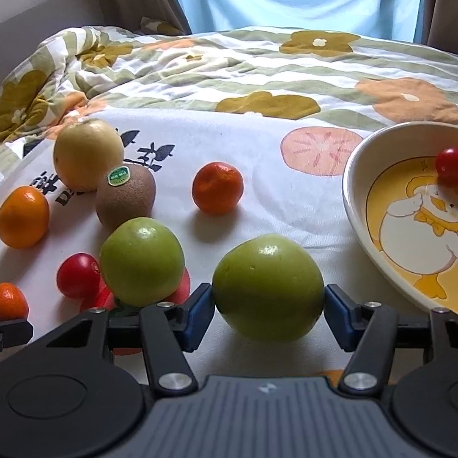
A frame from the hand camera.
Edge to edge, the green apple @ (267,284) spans 4.5 cm.
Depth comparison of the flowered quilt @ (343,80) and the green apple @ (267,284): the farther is the flowered quilt.
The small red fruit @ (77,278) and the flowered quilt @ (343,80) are 80.7 cm apart.
